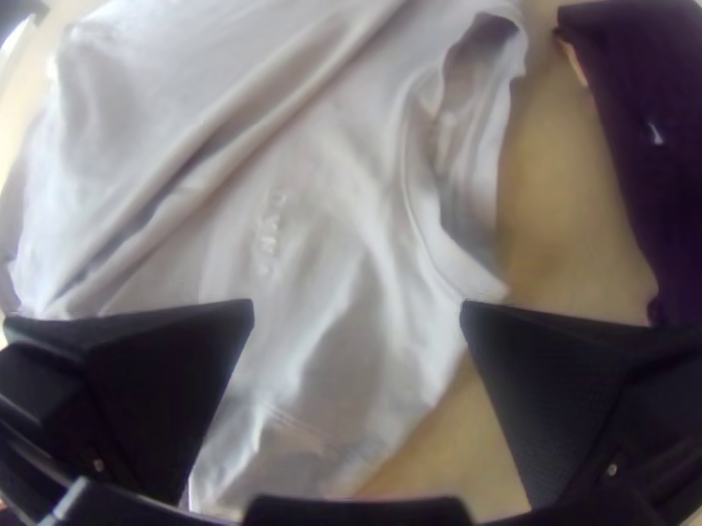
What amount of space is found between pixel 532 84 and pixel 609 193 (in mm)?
101

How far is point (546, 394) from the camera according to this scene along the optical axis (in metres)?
0.063

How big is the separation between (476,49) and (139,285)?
0.323 meters

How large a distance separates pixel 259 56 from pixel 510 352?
10.61 inches

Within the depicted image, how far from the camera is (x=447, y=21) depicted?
0.211m

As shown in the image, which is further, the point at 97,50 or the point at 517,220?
the point at 97,50

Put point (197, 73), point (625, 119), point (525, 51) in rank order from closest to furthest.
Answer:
point (625, 119) < point (525, 51) < point (197, 73)

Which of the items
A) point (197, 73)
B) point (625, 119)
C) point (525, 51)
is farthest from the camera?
point (197, 73)

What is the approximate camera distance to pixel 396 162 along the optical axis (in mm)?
206

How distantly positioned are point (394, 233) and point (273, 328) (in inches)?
3.87

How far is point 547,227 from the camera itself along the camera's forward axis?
193 millimetres

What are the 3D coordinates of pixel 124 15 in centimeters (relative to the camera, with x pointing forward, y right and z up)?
(26.7, -30.3, 30.8)

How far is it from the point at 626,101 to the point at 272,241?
25.9 centimetres

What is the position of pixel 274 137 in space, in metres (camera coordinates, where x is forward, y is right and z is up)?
(0.221, -0.055, 0.088)

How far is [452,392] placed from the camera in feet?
0.639

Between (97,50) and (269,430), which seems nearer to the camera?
(269,430)

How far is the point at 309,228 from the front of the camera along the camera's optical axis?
212mm

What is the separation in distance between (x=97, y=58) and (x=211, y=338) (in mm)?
423

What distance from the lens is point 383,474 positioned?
196 mm

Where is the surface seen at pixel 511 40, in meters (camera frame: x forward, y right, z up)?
(0.203, 0.130, 0.176)

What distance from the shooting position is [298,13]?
22.8 cm

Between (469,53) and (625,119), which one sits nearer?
(625,119)

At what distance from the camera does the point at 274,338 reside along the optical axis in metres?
0.211
